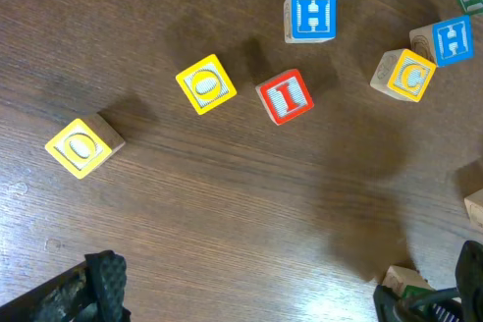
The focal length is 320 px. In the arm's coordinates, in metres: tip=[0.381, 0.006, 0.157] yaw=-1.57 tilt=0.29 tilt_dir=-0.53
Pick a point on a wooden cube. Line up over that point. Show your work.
Wooden cube: at (87, 140)
Where the gripper would land: (248, 154)
Gap right in the picture ~ -0.107 m
Gap up in the picture ~ 0.018 m
Picture right, in the arm's axes = (cos(yaw), sin(yaw)) = (cos(-1.57), sin(-1.57)) = (0.001, -1.000)
Picture up, in the arm's axes = (-sin(yaw), cos(yaw)) = (1.000, 0.001)
Move = gap right * picture right + gap up * picture up = -0.107 * (0.001, -1.000) + 0.018 * (1.000, 0.001) = (0.018, 0.107) m
Target = tip + move = (0.381, 0.006) + (0.018, 0.107) = (0.399, 0.113) m
Distance to move = sqrt(0.018**2 + 0.107**2) = 0.109 m
Already lined up (within 0.02 m)? 0.109 >= 0.02, so no
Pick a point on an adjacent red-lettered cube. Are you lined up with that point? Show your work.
Adjacent red-lettered cube: at (284, 93)
Where the gripper would land: (248, 154)
Gap right in the picture ~ 0.023 m
Gap up in the picture ~ 0.049 m
Picture right, in the arm's axes = (cos(yaw), sin(yaw)) = (cos(-1.57), sin(-1.57)) = (0.001, -1.000)
Picture up, in the arm's axes = (-sin(yaw), cos(yaw)) = (1.000, 0.001)
Move = gap right * picture right + gap up * picture up = 0.023 * (0.001, -1.000) + 0.049 * (1.000, 0.001) = (0.049, -0.023) m
Target = tip + move = (0.381, 0.006) + (0.049, -0.023) = (0.430, -0.017) m
Distance to move = sqrt(0.049**2 + (-0.023)**2) = 0.054 m
Lined up (within 0.02 m)? 0.054 >= 0.02, so no
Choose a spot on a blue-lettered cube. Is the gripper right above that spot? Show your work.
Blue-lettered cube: at (310, 7)
Where the gripper would land: (248, 154)
Gap right in the picture ~ 0.040 m
Gap up in the picture ~ 0.105 m
Picture right, in the arm's axes = (cos(yaw), sin(yaw)) = (cos(-1.57), sin(-1.57)) = (0.001, -1.000)
Picture up, in the arm's axes = (-sin(yaw), cos(yaw)) = (1.000, 0.001)
Move = gap right * picture right + gap up * picture up = 0.040 * (0.001, -1.000) + 0.105 * (1.000, 0.001) = (0.105, -0.040) m
Target = tip + move = (0.381, 0.006) + (0.105, -0.040) = (0.486, -0.034) m
Distance to move = sqrt(0.105**2 + (-0.040)**2) = 0.112 m
Lined up (within 0.02 m)? 0.112 >= 0.02, so no
